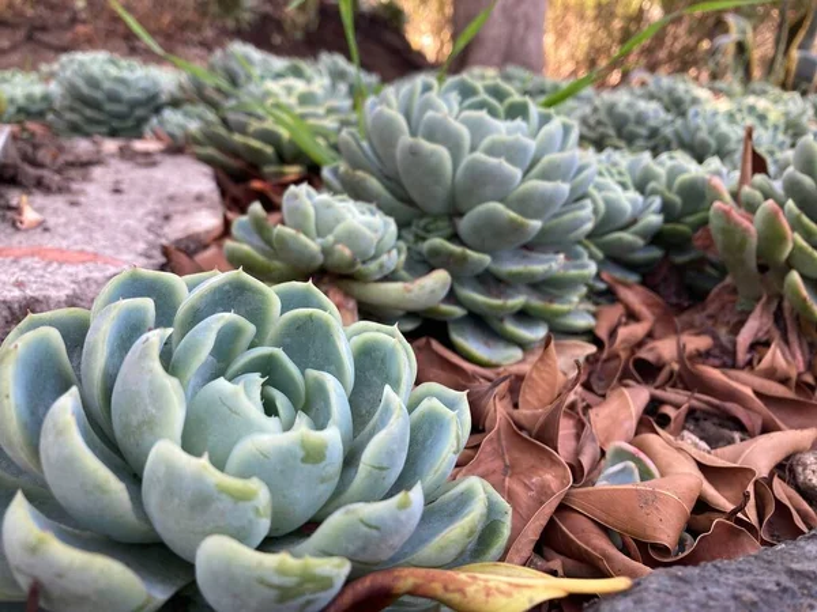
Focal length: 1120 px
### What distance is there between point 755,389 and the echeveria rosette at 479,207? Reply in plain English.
Estimated: 14.7 cm.

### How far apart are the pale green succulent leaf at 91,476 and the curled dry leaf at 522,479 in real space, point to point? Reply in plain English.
Straight line: 16.3 cm.

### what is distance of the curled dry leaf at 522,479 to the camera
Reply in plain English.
40.5 cm from the camera.

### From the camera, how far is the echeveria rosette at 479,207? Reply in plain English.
I'd say 50.1 cm.

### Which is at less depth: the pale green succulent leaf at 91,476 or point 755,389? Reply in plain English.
The pale green succulent leaf at 91,476 is nearer.

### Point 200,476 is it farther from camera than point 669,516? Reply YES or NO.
NO

